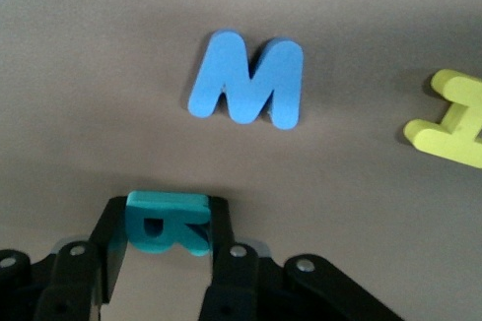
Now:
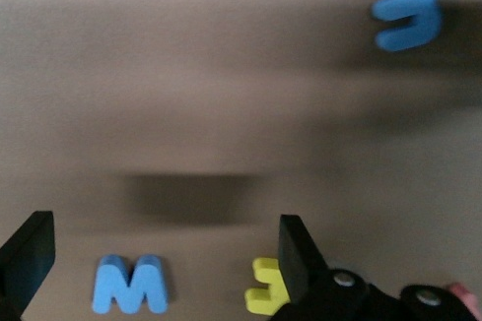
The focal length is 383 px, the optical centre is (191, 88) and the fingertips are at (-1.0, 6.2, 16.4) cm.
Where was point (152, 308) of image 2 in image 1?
[277, 120]
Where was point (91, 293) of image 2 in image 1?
[190, 80]
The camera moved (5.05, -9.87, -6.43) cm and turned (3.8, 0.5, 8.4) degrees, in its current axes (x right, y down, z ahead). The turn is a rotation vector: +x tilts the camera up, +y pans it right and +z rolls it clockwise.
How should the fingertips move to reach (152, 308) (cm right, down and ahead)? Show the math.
In image 1: (277, 120)
Lens distortion: small
Corrected for the turn = (277, 120) rotated by (-3.8, -0.5, -8.4) degrees = (280, 133)
Shift in y = 133 - 308 = -175 px
Pixels from centre = 133 - 88 = 45 px
Depth = (focal length × move down - pixels from centre × move ahead) / shift = (383 × (-9.87) - 45 × (-6.43)) / (-175) = (-3780.21 - (-289.35)) / (-175) = -3490.86 / (-175) = 19.9 cm
Right of the camera = (x - centre x) × depth / focal length = (152 - 191) × 19.9 / 383 = -2.0 cm
Down from the camera = (y - centre y) × depth / focal length = (308 - 88) × 19.9 / 383 = 11.4 cm
Offset = (right, down, depth) - fingertips = (-2.0, 11.4, 19.9) - (-1.0, 6.2, 16.4) = (-1.0, 5.2, 3.5) cm
Is that point where the fingertips would close? no
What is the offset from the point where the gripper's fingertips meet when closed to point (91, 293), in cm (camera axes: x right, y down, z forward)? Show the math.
In image 1: (190, 80)
Lens distortion: small
Corrected for the turn = (190, 80) rotated by (-3.8, -0.5, -8.4) degrees = (187, 106)
Shift in y = 106 - 293 = -187 px
Pixels from centre = 106 - 88 = 18 px
Depth = (focal length × move down - pixels from centre × move ahead) / shift = (383 × (-9.87) - 18 × (-6.43)) / (-187) = (-3780.21 - (-115.74)) / (-187) = -3664.47 / (-187) = 19.6 cm
Right of the camera = (x - centre x) × depth / focal length = (91 - 191) × 19.6 / 383 = -5.1 cm
Down from the camera = (y - centre y) × depth / focal length = (293 - 88) × 19.6 / 383 = 10.5 cm
Offset = (right, down, depth) - fingertips = (-5.1, 10.5, 19.6) - (-1.0, 6.2, 16.4) = (-4.1, 4.3, 3.2) cm
Is that point where the fingertips would close? no
